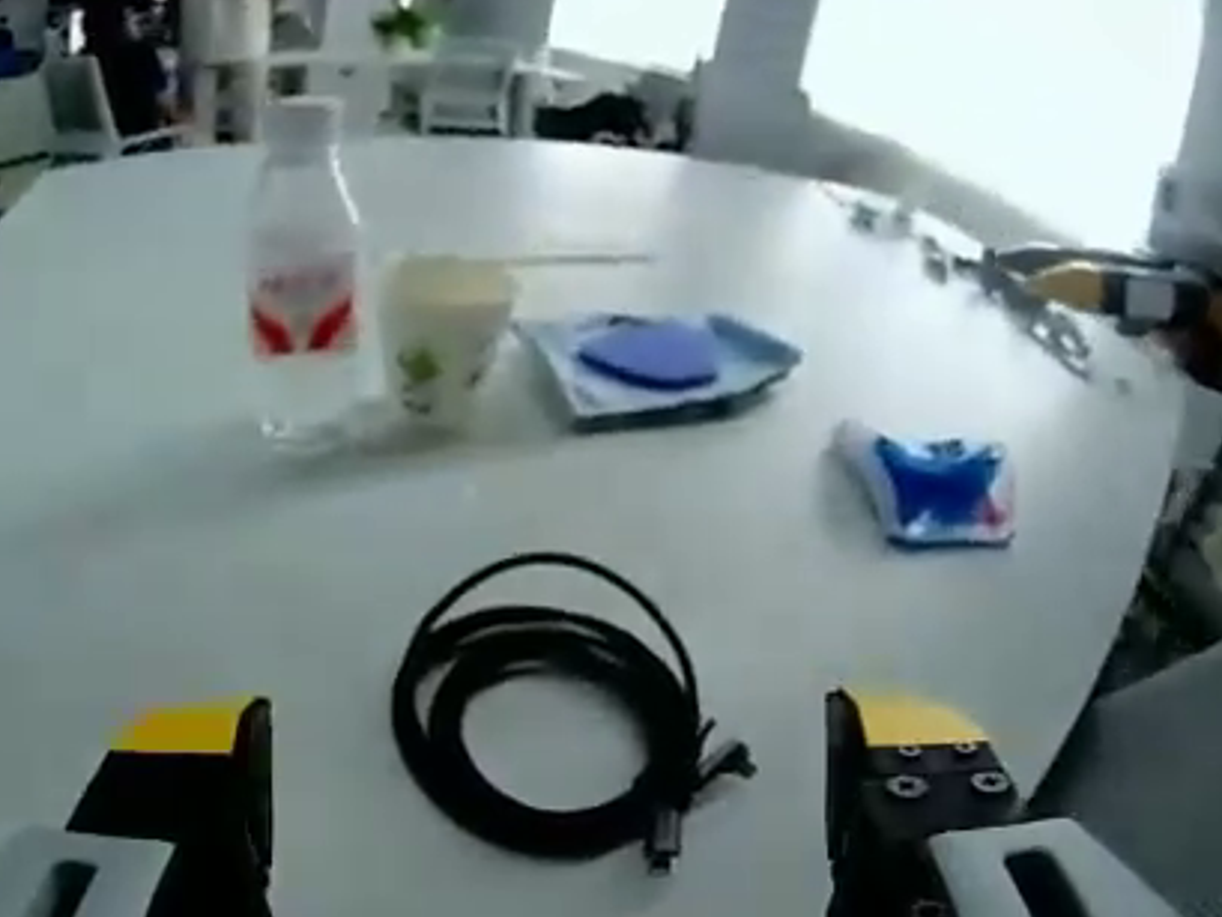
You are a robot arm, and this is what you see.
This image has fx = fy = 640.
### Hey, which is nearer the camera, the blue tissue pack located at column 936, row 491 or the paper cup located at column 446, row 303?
The paper cup.

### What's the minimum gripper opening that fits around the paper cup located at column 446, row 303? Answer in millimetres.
59 mm.

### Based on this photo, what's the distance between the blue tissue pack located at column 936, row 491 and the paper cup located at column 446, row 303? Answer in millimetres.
329 mm.

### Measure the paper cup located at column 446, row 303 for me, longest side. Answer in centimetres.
9.2 cm.

